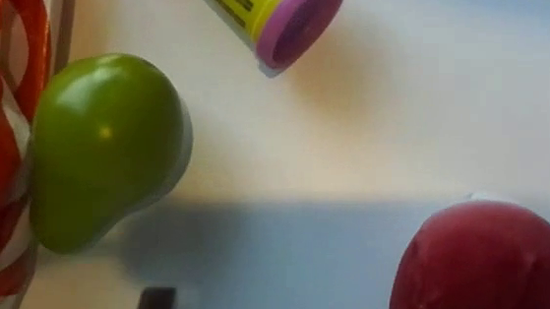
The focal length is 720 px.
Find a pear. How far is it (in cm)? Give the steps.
Location: (106, 151)
Opposite edges: (111, 54), (111, 229)
Span in the image = 229 − 54 = 175 px
Actual span ≈ 8.0 cm
Distance = focal length × actual span ÷ span in the image = 720 × 8.0 ÷ 175 = 32.9 cm
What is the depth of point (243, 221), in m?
0.344
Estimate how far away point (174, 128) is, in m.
0.311
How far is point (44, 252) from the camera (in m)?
0.356
